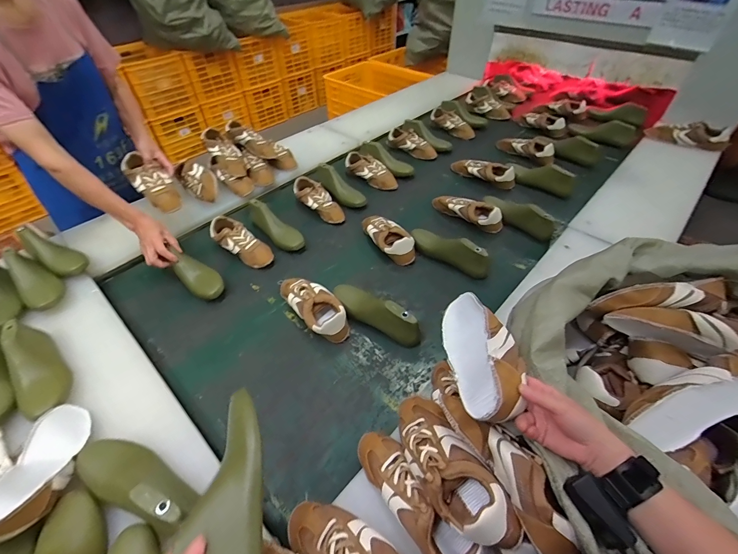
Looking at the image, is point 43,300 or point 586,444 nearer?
point 586,444

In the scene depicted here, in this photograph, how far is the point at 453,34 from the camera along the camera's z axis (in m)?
1.896

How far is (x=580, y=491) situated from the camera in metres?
0.374

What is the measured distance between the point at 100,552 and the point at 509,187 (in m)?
1.350

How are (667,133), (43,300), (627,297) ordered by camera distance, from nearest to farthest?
1. (627,297)
2. (43,300)
3. (667,133)

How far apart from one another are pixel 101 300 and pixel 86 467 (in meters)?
0.434

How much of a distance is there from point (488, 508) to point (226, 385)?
1.742 feet

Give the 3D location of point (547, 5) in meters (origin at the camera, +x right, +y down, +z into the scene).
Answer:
(0.794, -1.206, 1.503)

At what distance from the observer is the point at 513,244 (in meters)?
1.079

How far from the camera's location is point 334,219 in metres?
1.072

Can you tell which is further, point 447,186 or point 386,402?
point 447,186

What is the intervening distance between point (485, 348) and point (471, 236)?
0.655 m

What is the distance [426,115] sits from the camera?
5.158ft

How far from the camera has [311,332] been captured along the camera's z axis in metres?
0.788

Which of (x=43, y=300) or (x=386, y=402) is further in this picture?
(x=43, y=300)

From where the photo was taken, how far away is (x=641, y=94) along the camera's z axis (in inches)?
71.53

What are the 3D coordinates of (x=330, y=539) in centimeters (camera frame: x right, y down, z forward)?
(-5.2, 35.8, 46.3)

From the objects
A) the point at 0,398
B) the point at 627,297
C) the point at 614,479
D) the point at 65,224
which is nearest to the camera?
the point at 614,479

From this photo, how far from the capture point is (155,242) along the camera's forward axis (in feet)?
2.802

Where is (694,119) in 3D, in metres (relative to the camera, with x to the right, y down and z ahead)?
(1.303, -0.631, 1.357)

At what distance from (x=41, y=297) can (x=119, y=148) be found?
534mm

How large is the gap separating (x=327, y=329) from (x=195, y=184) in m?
0.694

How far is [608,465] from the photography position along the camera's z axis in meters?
0.392
